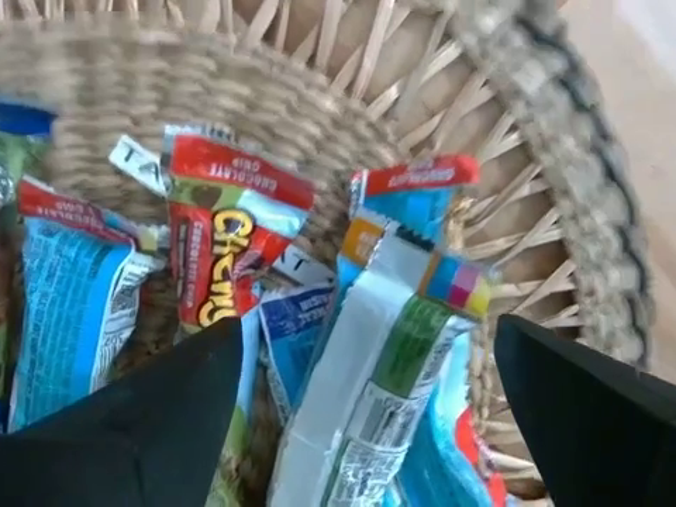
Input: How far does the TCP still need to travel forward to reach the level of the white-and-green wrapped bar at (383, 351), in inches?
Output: ~0.3 in.
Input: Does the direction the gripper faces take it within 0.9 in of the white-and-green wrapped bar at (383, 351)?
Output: Yes.
